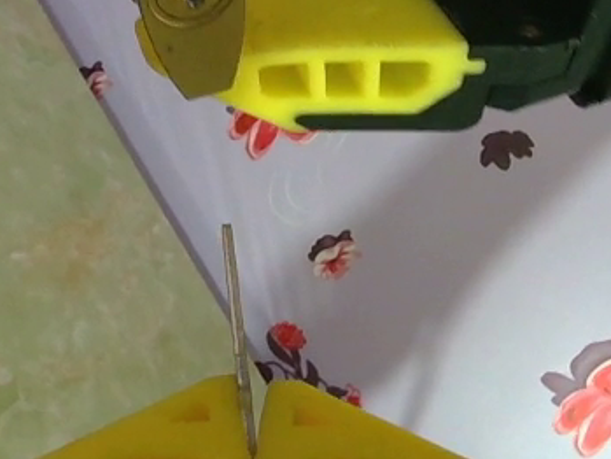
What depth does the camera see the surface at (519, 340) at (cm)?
58.7 centimeters.
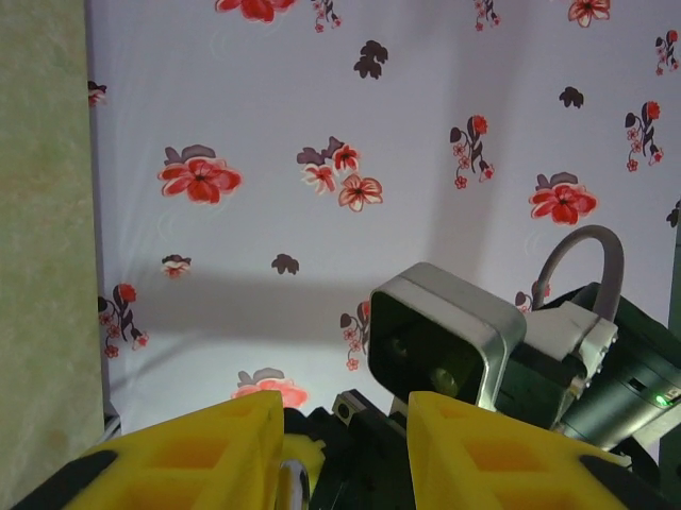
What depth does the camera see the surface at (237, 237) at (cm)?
64.1 centimeters.
